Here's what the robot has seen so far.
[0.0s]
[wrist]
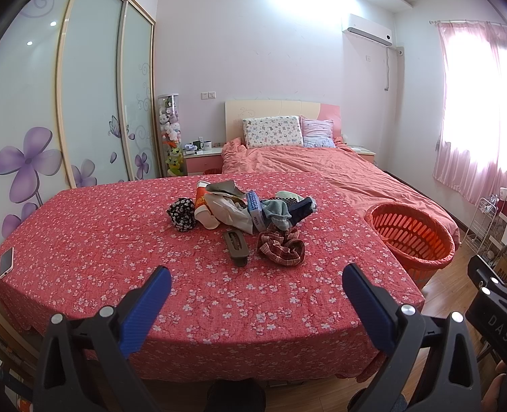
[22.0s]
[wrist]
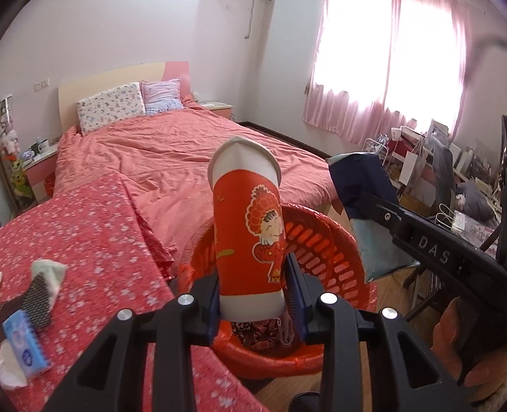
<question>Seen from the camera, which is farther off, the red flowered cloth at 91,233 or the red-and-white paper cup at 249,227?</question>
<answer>red flowered cloth</answer>
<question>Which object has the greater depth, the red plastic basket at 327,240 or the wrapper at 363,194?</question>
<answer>red plastic basket</answer>
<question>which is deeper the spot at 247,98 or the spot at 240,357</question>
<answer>spot at 247,98</answer>
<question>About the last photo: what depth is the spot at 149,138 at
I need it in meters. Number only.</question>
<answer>1.226</answer>
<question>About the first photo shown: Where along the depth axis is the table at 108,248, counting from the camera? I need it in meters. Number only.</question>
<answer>0.338</answer>
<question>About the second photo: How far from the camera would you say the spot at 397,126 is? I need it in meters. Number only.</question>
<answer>1.548</answer>
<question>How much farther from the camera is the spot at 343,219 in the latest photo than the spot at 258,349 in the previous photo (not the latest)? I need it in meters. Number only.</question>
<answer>1.287</answer>
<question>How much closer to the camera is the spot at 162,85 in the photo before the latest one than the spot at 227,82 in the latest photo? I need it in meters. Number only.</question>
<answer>0.450</answer>
